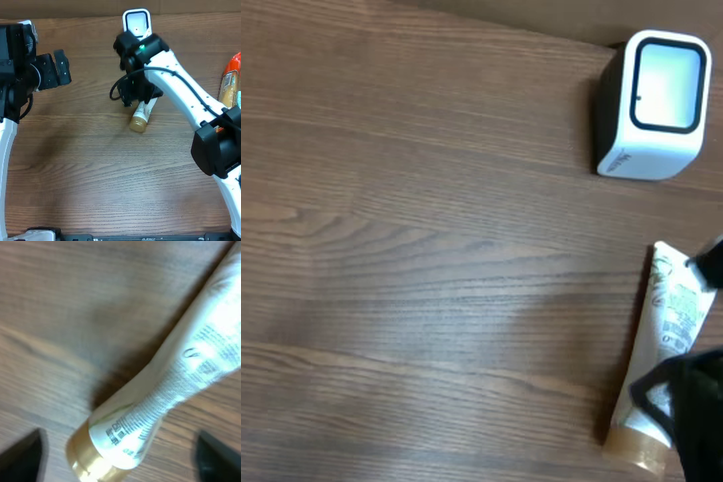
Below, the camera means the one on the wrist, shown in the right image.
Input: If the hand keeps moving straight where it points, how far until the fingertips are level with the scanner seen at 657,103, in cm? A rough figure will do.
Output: 35 centimeters.
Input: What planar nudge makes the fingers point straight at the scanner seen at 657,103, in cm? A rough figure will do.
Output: Right by 20 centimeters, then up by 1 centimeter.
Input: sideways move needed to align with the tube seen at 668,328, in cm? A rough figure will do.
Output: Right by 22 centimeters.
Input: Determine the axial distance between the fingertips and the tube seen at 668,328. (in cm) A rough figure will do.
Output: 27 centimeters.
